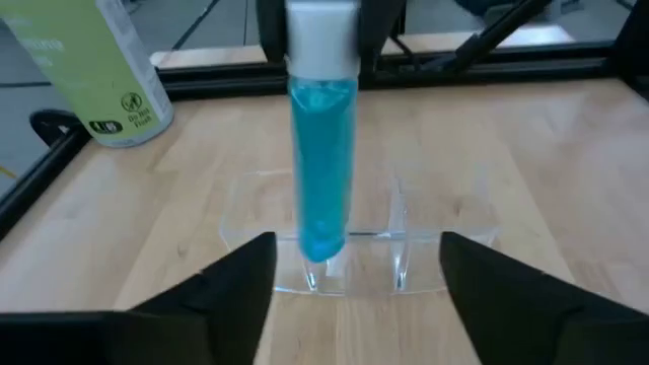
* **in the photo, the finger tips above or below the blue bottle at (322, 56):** Below.
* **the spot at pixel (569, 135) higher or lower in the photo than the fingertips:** Higher.
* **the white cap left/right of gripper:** Left.
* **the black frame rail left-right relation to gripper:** Right.
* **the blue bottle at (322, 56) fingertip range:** 2.3 inches.
